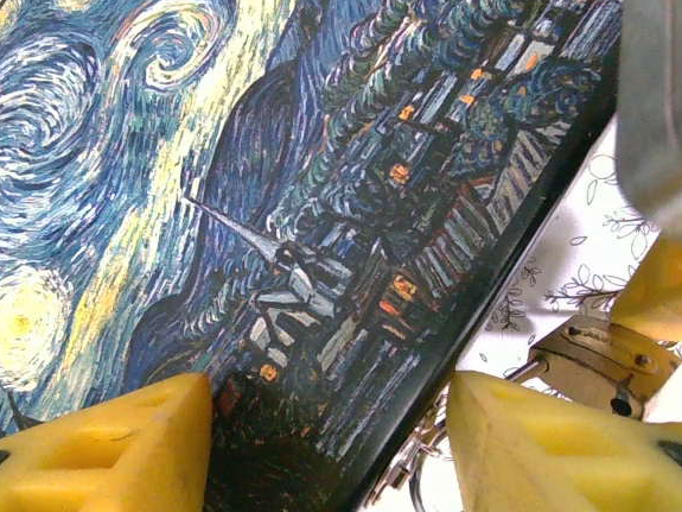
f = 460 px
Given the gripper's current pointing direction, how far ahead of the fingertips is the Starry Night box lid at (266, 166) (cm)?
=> 2.9 cm
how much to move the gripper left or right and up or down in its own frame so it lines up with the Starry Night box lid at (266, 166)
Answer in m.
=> left 0.014 m / up 0.039 m
